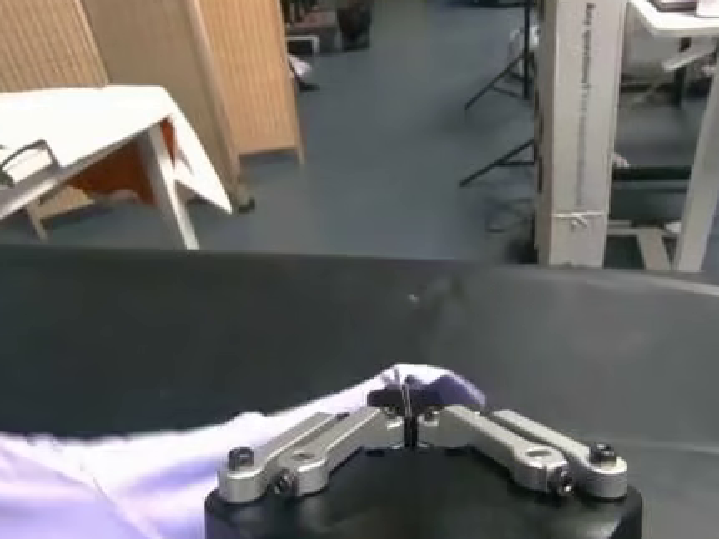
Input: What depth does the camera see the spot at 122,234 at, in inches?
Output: 86.3 in
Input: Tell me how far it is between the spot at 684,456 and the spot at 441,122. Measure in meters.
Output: 2.807 m
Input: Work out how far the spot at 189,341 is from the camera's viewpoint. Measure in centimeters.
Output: 40.6 cm
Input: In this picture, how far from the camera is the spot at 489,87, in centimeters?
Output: 309.0 cm
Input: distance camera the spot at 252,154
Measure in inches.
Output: 112.7 in
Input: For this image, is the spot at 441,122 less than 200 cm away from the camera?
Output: no
